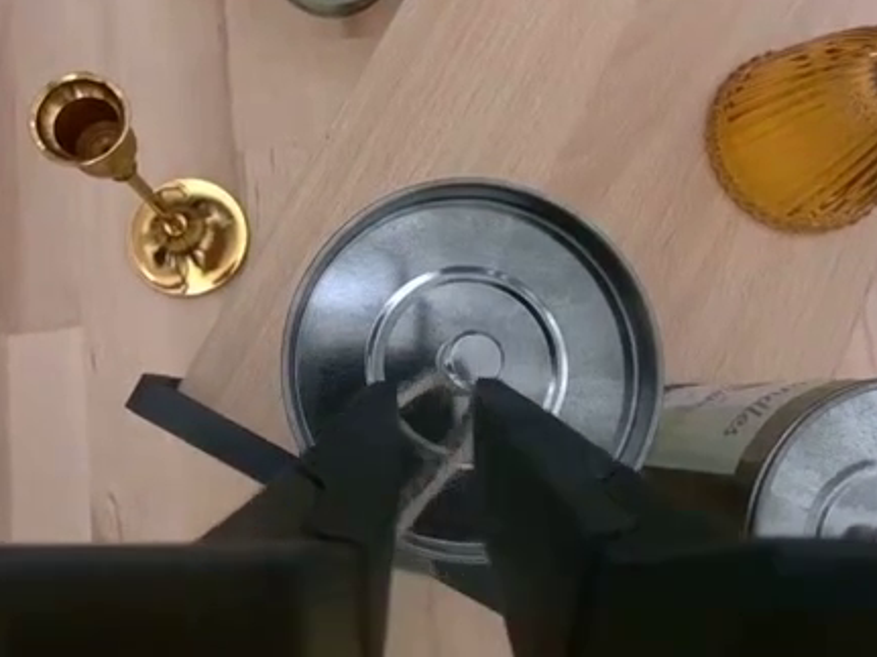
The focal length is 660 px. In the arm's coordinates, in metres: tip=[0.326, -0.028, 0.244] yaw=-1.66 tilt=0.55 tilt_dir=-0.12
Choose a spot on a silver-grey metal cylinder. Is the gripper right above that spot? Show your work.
Silver-grey metal cylinder: at (473, 361)
Spot straight below the gripper: (430, 409)
Gap right in the image ≈ 0.008 m
Gap up in the image ≈ 0.010 m
Image right, in the arm's axes = (cos(yaw), sin(yaw)) = (cos(-1.66), sin(-1.66)) = (-0.089, -0.996)
Image up, in the arm's axes = (-sin(yaw), cos(yaw)) = (0.996, -0.089)
Move = gap right · image right + gap up · image up = 0.008 · (-0.089, -0.996) + 0.010 · (0.996, -0.089) = (0.009, -0.009) m
Goal = tip + move = (0.326, -0.028) + (0.009, -0.009) = (0.335, -0.037) m
Distance to move = √(0.009² + (-0.009)²) = 0.013 m
Lined up (within 0.02 m)? 0.013 < 0.02, so yes
